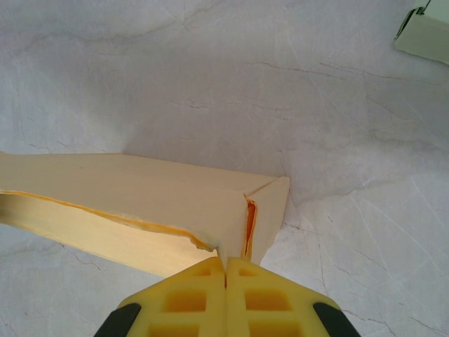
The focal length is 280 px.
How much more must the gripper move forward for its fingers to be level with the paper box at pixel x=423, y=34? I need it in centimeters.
about 10 centimetres
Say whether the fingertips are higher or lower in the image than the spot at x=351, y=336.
higher
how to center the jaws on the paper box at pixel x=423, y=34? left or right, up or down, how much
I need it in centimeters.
right 11 centimetres, then up 7 centimetres
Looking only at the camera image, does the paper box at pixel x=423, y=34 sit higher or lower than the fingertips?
higher
